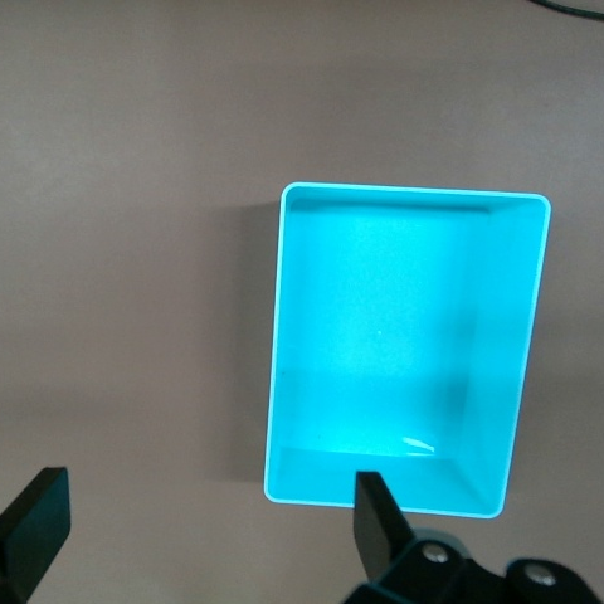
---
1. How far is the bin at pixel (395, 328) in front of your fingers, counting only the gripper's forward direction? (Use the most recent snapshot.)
15.3 inches
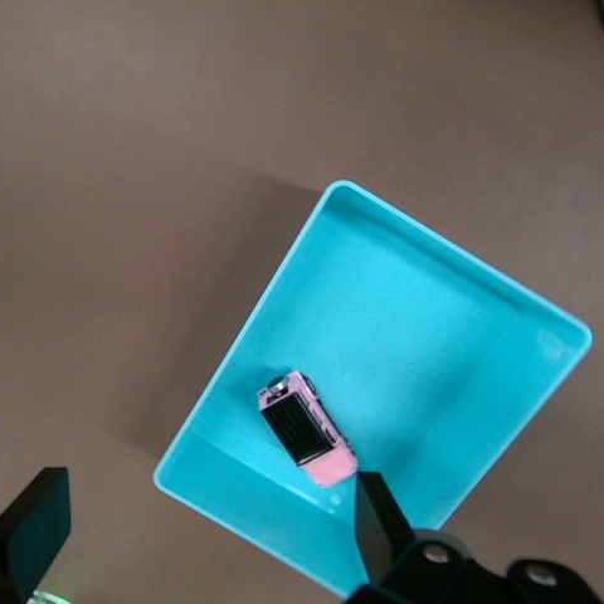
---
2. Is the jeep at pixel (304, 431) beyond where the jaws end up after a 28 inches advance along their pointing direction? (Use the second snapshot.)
no
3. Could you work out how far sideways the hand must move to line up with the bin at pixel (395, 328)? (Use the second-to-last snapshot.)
right: 7.2 inches
